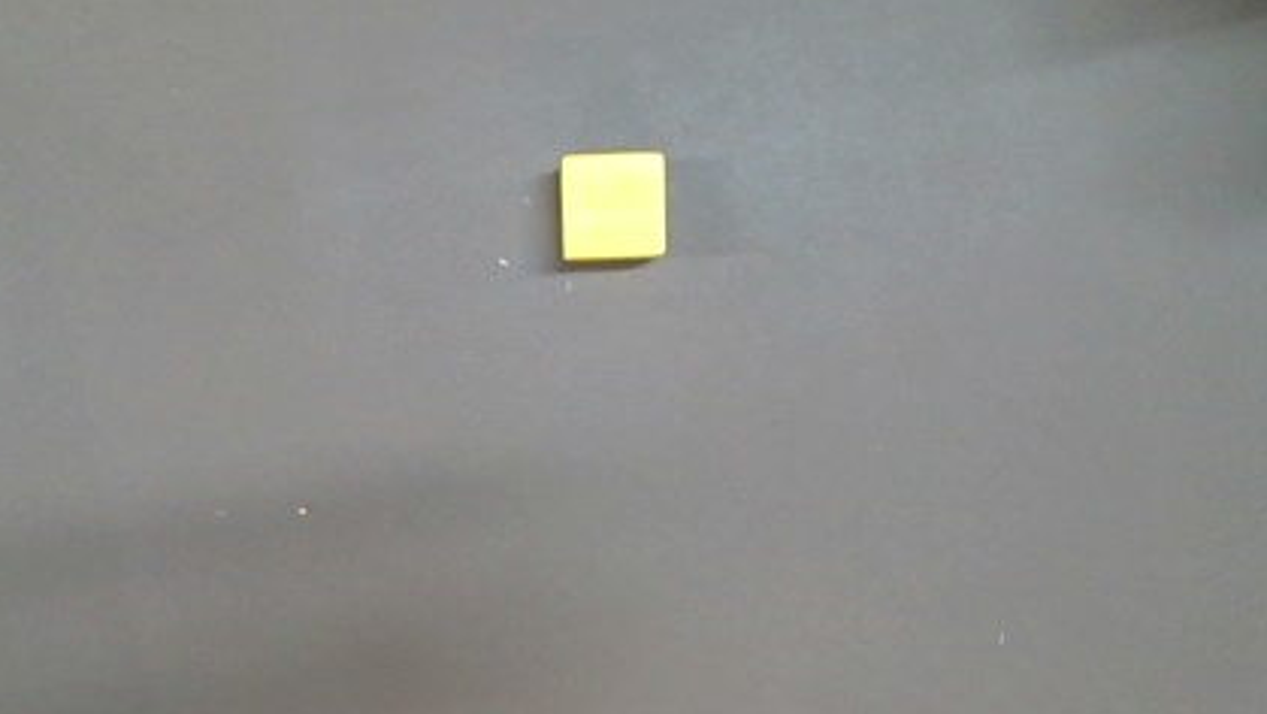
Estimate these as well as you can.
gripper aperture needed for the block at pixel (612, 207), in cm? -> ~5.3 cm
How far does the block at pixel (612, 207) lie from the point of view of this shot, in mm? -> ~575 mm
